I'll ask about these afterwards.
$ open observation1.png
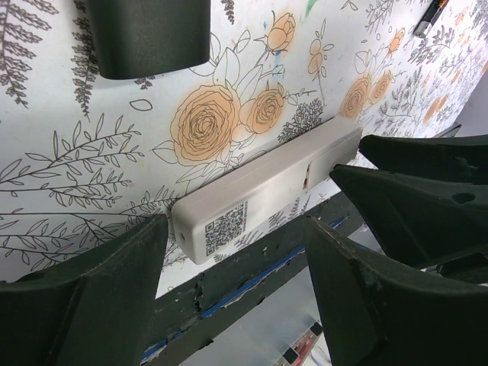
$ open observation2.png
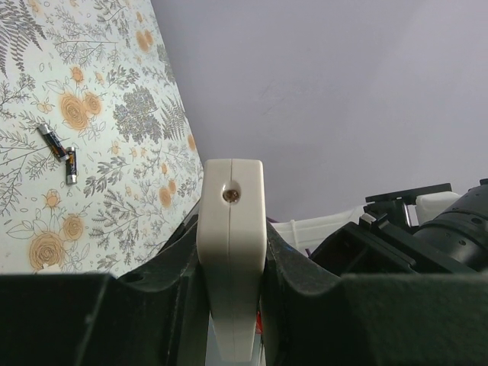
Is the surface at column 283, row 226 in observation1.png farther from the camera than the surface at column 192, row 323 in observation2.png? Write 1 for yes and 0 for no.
1
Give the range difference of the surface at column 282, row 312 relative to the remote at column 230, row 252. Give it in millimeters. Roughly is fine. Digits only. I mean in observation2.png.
-20
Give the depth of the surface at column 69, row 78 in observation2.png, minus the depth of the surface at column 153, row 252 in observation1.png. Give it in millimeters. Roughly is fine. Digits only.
239
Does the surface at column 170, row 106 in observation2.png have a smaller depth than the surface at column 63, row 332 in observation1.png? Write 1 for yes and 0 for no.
0
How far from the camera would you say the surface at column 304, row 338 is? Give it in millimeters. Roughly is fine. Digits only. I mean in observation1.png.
731
